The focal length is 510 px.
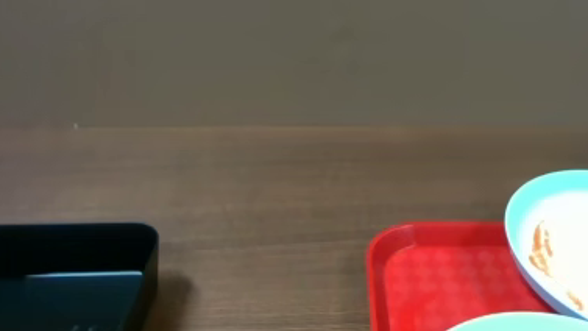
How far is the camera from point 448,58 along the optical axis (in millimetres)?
576

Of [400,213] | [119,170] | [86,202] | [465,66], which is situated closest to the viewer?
[400,213]

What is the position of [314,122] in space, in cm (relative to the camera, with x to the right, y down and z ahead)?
(2.7, -5.2, 62.3)

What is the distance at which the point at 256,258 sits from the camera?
1.319 feet

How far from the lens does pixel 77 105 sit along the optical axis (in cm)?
62.8

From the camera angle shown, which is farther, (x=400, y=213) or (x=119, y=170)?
(x=119, y=170)

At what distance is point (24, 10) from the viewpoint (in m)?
0.579

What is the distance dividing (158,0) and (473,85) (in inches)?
14.34

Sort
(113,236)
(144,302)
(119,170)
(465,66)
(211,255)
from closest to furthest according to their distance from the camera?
(144,302)
(113,236)
(211,255)
(119,170)
(465,66)

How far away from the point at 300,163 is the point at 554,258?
0.271 m

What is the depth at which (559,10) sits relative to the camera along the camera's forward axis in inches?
21.25

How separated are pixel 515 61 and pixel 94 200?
0.474 m

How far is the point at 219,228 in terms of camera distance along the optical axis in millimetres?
439

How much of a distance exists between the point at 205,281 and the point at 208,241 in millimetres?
49

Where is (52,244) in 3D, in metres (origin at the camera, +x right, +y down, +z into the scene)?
(-0.167, 0.056, 0.381)

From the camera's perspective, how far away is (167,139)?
60.3cm

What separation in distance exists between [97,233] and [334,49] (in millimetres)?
327

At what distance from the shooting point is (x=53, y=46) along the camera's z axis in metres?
0.595

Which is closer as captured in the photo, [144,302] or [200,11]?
[144,302]

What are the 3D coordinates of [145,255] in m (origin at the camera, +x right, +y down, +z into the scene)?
(-0.103, 0.064, 0.377)

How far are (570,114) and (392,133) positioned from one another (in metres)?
0.232

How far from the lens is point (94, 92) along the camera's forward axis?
2.031 feet

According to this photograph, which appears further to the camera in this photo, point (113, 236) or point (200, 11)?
point (200, 11)
